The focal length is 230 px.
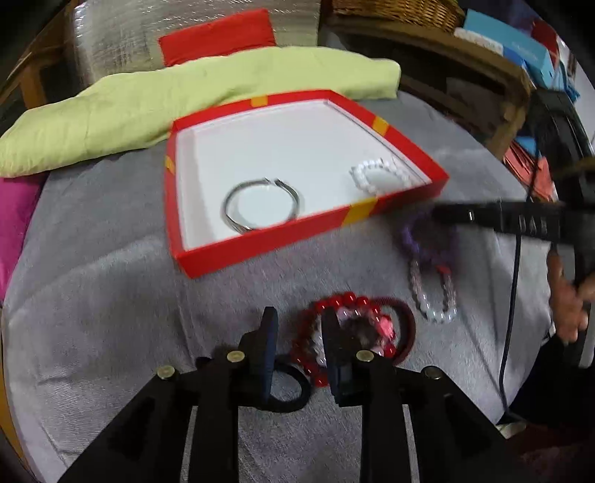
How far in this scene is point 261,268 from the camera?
16.3 cm

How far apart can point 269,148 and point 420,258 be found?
0.197 m

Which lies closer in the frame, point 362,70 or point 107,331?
point 107,331

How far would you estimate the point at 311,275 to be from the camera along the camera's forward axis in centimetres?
16.1

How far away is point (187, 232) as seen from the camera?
175 mm

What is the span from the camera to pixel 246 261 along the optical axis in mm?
166

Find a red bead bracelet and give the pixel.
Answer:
[372,301]

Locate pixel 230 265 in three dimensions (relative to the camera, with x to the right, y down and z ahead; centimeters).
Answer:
(-4.8, 0.8, 16.2)

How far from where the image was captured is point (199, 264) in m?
0.146

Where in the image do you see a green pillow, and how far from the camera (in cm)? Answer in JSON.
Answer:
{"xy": [185, 97], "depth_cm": 26.4}

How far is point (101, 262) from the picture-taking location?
0.528 ft

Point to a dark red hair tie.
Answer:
(405, 327)

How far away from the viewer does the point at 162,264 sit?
165 millimetres

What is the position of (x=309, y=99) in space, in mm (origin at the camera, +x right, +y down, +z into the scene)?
(22, -265, 323)

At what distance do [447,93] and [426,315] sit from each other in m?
0.926

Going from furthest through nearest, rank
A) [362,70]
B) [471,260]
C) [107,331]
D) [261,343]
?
[362,70], [471,260], [107,331], [261,343]

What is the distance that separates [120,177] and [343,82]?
0.415m

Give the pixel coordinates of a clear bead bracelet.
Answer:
[435,293]

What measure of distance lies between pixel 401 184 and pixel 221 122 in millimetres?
270

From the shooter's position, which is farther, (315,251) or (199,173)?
(199,173)

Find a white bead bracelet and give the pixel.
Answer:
(379,172)

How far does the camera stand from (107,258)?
164mm

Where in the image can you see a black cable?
[513, 297]
